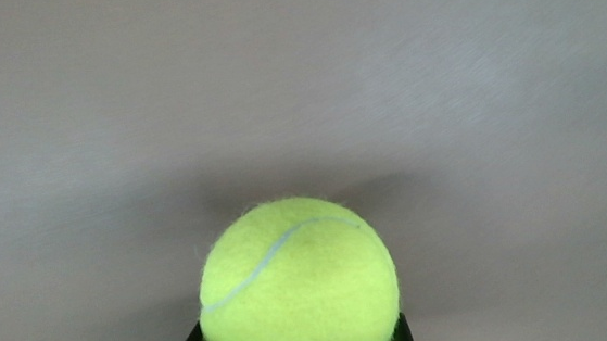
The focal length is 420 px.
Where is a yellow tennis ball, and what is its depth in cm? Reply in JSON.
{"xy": [300, 301], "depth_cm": 11.6}
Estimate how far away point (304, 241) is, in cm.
12.0
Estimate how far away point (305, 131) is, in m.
0.186
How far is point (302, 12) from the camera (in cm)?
18.1
